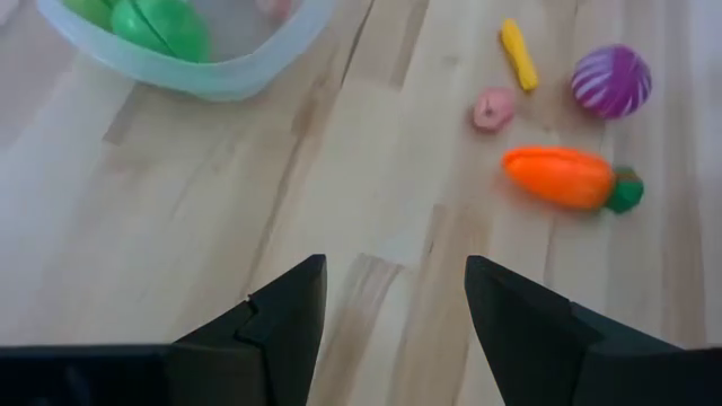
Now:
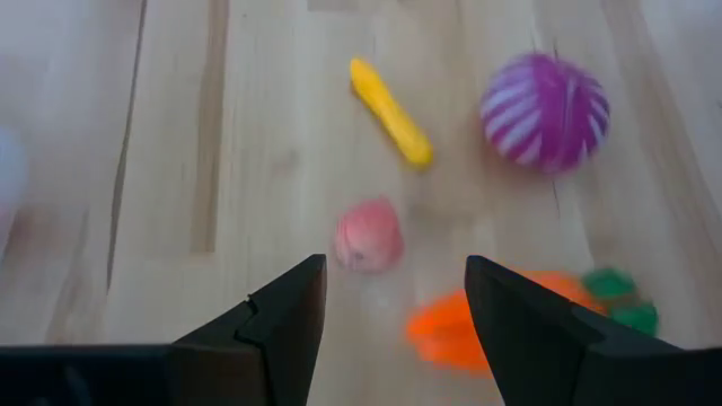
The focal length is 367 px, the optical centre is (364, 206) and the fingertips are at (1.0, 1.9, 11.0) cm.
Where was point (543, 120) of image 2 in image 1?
[610, 79]
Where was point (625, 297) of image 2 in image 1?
[628, 175]
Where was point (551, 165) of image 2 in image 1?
[605, 111]
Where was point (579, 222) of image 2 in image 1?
[611, 148]
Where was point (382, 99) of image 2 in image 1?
[517, 43]
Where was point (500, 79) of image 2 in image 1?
[590, 54]
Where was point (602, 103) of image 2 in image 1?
[649, 80]
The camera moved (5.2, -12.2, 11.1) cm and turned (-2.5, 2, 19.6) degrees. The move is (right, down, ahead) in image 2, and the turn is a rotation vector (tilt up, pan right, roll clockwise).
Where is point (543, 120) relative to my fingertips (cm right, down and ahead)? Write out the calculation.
In image 1: (610, 79)
Lens distortion: small
With the camera's turn undone = (610, 79) rotated by (2.5, -2, -19.6) degrees = (538, -10)
Disparity in y = -10 - 120 = -130 px
Pixels from centre = -10 - 206 = -216 px
Depth = (focal length · move down - pixels from centre · move ahead) / disparity = (367 · (-12.2) - (-216) · 11.1) / (-130) = (-4477.4 - (-2397.6)) / (-130) = -2079.8 / (-130) = 16.0 cm
Right of the camera = (x - centre x) · depth / focal length = (543 - 364) · 16.0 / 367 = 7.8 cm
Down from the camera = (y - centre y) · depth / focal length = (120 - 206) · 16.0 / 367 = -3.7 cm
From the fingertips = (right, down, depth) - fingertips = (7.8, -3.7, 16.0) - (1.0, 1.9, 11.0) = (6.8, -5.6, 5.0) cm
Between the fingers? no
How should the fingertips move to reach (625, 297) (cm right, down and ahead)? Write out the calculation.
In image 1: (628, 175)
Lens distortion: small
With the camera's turn undone = (628, 175) rotated by (2.5, -2, -19.6) degrees = (584, 76)
Disparity in y = 76 - 297 = -221 px
Pixels from centre = 76 - 206 = -130 px
Depth = (focal length · move down - pixels from centre · move ahead) / disparity = (367 · (-12.2) - (-130) · 11.1) / (-221) = (-4477.4 - (-1443)) / (-221) = -3034.4 / (-221) = 13.7 cm
Right of the camera ≈ 9.9 cm
Down from the camera ≈ 3.4 cm
From the fingertips = (right, down, depth) - fingertips = (9.9, 3.4, 13.7) - (1.0, 1.9, 11.0) = (8.9, 1.5, 2.7) cm
Between the fingers? no
